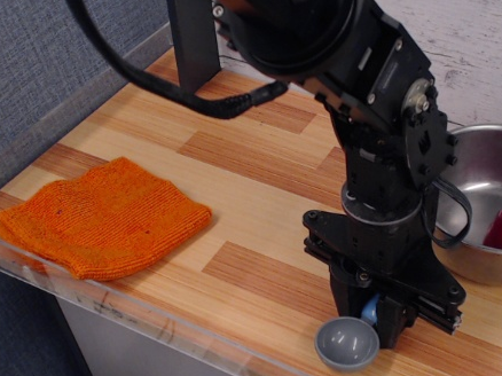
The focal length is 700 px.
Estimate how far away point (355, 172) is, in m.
0.326
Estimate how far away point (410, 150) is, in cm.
29.4
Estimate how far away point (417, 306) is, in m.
0.376
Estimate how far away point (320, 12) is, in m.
0.210
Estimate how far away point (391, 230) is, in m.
0.339
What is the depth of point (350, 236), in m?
0.363
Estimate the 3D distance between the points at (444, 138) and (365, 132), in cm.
3.6
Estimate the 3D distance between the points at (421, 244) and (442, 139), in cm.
8.1
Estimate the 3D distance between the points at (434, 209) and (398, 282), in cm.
4.5
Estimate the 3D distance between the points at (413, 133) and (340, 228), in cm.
11.2
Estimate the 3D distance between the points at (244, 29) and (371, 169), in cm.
11.0
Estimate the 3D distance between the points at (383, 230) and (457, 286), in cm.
5.2
